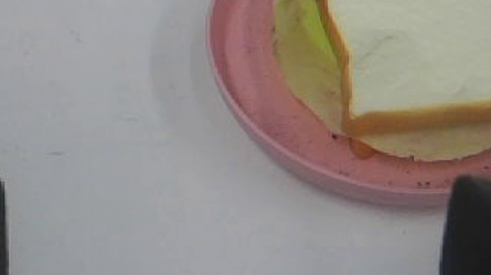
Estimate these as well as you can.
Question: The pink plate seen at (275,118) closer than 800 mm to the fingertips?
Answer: yep

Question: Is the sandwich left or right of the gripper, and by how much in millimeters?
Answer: right: 100 mm

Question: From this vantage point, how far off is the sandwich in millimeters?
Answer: 400 mm

